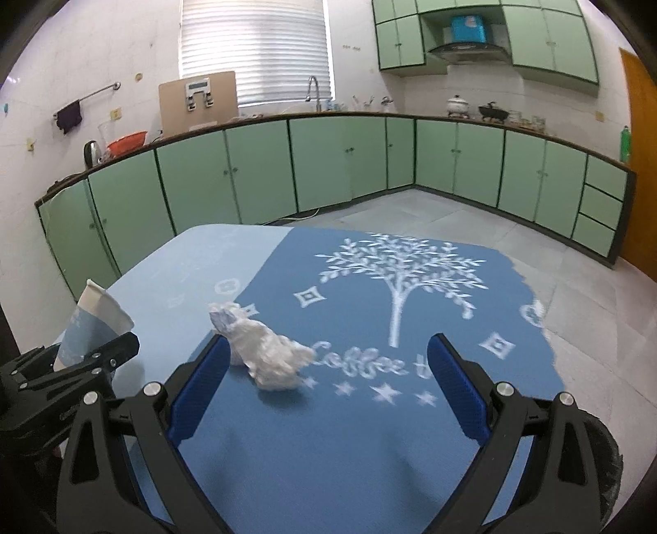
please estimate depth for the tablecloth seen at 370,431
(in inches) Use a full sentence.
From the lens, the tablecloth seen at 370,431 is about 5 inches away.
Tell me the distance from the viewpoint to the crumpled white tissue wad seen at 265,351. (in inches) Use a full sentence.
Measured from the camera, the crumpled white tissue wad seen at 265,351 is 6 inches away.
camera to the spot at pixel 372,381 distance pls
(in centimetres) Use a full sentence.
The camera is separated from the spot at pixel 372,381 by 17 centimetres.
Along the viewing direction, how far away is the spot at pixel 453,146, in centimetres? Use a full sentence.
The distance between the lens and the spot at pixel 453,146 is 184 centimetres.
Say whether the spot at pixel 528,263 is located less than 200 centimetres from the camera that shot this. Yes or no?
yes
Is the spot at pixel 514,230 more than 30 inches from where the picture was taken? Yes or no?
yes
